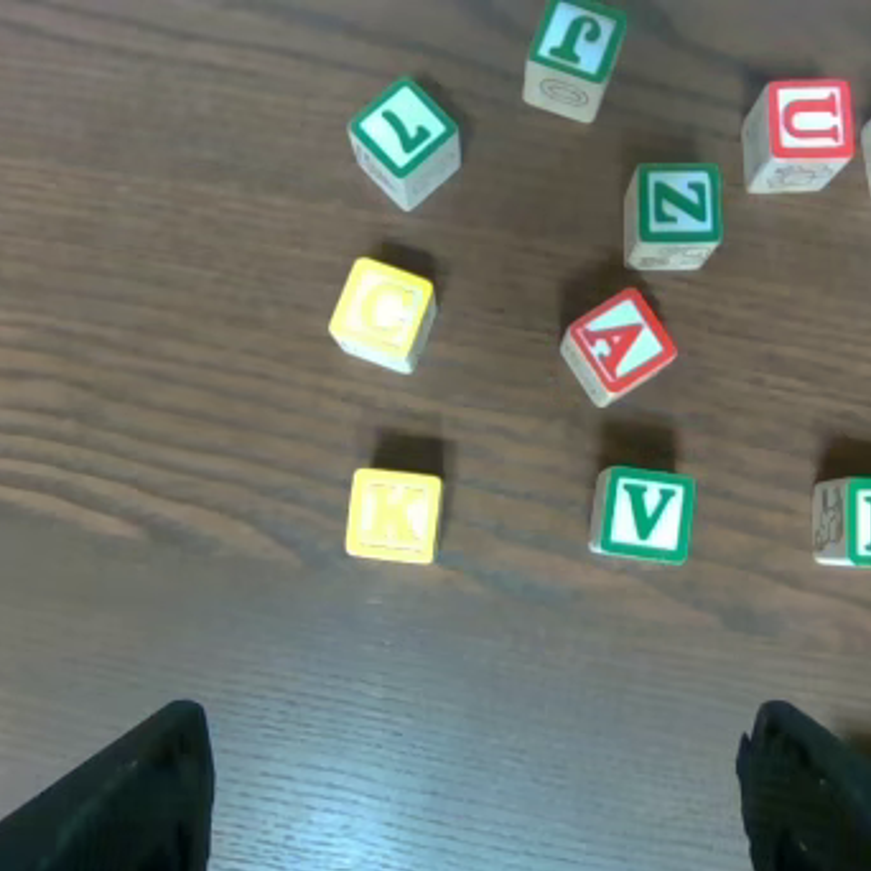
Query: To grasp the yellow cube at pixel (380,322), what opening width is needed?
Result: 33 millimetres
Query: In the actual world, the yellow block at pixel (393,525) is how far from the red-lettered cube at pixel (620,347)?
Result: 100 millimetres
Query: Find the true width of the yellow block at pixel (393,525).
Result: 31 millimetres
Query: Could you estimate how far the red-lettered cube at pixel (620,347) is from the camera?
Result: 289 millimetres
